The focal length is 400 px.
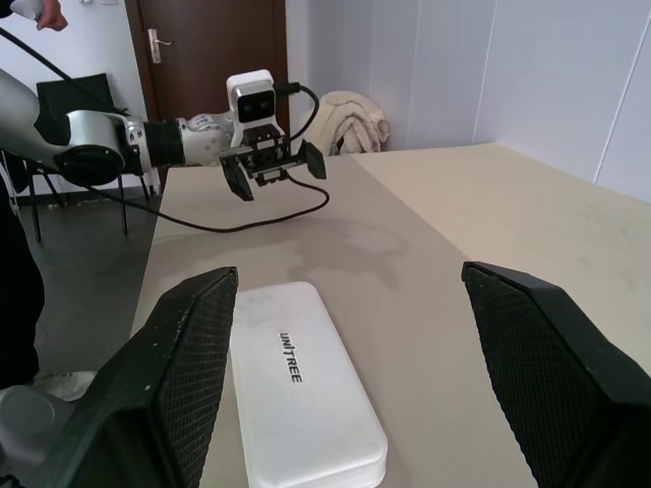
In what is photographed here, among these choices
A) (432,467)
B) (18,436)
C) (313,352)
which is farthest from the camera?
(18,436)

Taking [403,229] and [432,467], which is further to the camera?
[403,229]

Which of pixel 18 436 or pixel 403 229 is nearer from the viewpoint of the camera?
pixel 18 436

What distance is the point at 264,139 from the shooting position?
1.476 ft

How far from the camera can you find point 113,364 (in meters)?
0.062

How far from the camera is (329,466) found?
233 mm

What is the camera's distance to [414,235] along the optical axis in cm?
54.5

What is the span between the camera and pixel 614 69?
0.693 metres

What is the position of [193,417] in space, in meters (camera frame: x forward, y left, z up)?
(0.069, 0.022, -0.031)

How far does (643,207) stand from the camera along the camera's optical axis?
0.646 meters

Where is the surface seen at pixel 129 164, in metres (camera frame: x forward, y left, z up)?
(0.455, 0.215, 0.088)

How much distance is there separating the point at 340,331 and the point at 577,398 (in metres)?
0.317

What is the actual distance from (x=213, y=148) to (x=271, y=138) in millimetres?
81

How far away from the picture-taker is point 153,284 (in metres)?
0.433

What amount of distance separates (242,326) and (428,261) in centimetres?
24.4

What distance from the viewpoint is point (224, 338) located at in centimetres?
9.0

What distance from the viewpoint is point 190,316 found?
71 mm

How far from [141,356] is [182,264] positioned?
16.75 inches

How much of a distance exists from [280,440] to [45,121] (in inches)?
14.62

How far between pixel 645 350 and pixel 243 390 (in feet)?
1.146

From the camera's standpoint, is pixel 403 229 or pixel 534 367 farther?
pixel 403 229

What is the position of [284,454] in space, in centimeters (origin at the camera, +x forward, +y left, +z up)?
(23.9, 2.1, -12.9)

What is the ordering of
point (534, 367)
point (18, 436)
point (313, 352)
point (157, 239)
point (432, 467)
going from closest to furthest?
point (534, 367)
point (432, 467)
point (313, 352)
point (18, 436)
point (157, 239)
